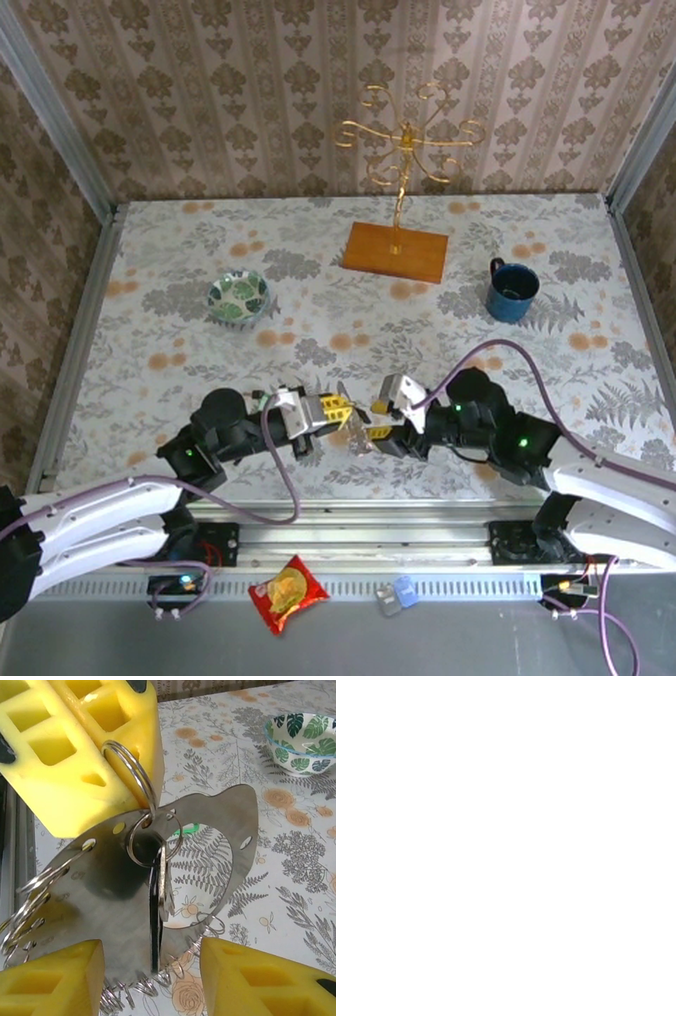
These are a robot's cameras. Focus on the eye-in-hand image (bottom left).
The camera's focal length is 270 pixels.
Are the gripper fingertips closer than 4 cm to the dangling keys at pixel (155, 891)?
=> Yes
